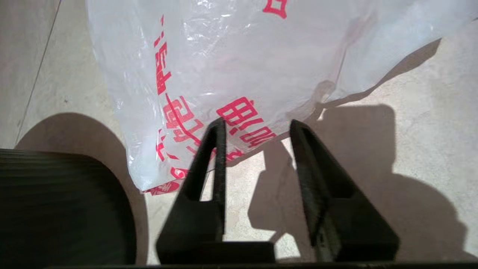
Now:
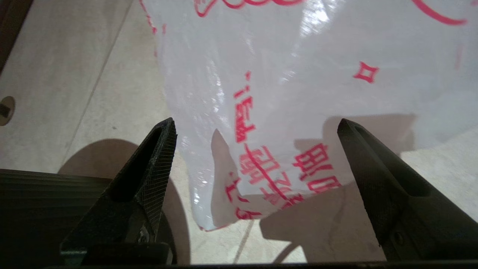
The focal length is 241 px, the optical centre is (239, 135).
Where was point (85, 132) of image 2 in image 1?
[37, 108]
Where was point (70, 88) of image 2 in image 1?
[16, 62]
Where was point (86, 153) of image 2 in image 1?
[40, 130]
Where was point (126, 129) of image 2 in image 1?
[77, 101]
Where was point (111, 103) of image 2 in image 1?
[61, 75]
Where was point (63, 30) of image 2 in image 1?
out of view
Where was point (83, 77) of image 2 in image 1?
[29, 49]
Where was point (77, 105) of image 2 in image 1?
[26, 80]
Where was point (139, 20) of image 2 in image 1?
out of view
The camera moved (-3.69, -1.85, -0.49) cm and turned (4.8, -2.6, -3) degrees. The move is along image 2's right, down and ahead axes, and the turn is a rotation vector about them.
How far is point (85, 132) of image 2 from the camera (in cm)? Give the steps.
In image 1: (37, 108)
Lens distortion: small
Without the rotation = (37, 108) rotated by (-4.8, 2.6, 3) degrees = (57, 119)
Disparity in x = 57 - 85 = -28 px
Pixels from centre = 57 - 239 = -182 px
Depth = (focal length * move right - pixels from centre * move ahead) / disparity = (241 * (-3.69) - (-182) * (-0.49)) / (-28) = (-889.29 - 89.18) / (-28) = -978.47 / (-28) = 34.9 cm
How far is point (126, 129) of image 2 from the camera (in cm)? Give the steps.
In image 1: (77, 101)
Lens distortion: small
Without the rotation = (77, 101) rotated by (-4.8, 2.6, 3) degrees = (95, 114)
Disparity in x = 95 - 126 = -31 px
Pixels from centre = 95 - 239 = -144 px
Depth = (focal length * move right - pixels from centre * move ahead) / disparity = (241 * (-3.69) - (-144) * (-0.49)) / (-31) = (-889.29 - 70.56) / (-31) = -959.85 / (-31) = 31.0 cm
